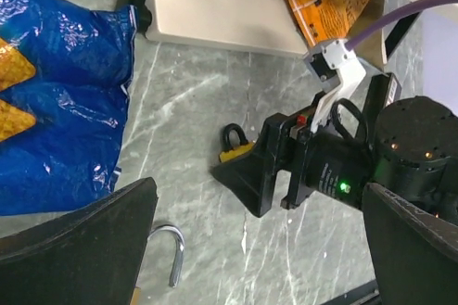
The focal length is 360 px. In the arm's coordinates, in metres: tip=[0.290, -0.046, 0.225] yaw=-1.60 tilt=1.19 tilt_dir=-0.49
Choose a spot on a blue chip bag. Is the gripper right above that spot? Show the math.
Blue chip bag: at (55, 167)
Going straight down, the gripper lands at: (92, 184)
Gap right in the image ≈ -0.026 m
Gap up in the image ≈ 0.011 m
Image right, in the arm's axes = (cos(yaw), sin(yaw)) = (cos(-1.60), sin(-1.60)) = (-0.029, -1.000)
Image up, in the arm's axes = (-sin(yaw), cos(yaw)) = (1.000, -0.029)
Move = gap right * image right + gap up * image up = -0.026 * (-0.029, -1.000) + 0.011 * (1.000, -0.029) = (0.012, 0.026) m
Goal = tip + move = (0.290, -0.046) + (0.012, 0.026) = (0.302, -0.020) m
Length of the move = sqrt(0.012^2 + 0.026^2) = 0.029 m
Lined up (within 0.02 m)? 0.029 >= 0.02, so no
